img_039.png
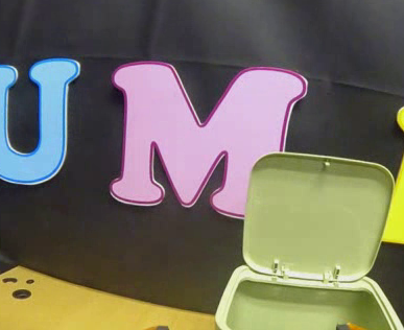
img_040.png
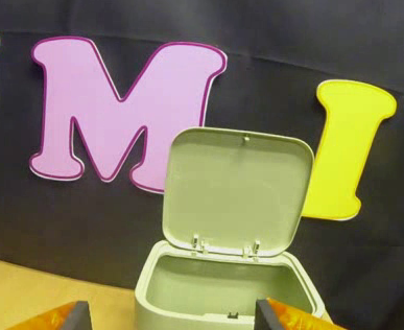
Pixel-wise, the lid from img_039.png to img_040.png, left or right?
left

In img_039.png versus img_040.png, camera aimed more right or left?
left

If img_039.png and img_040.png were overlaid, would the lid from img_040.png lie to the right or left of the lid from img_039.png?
left

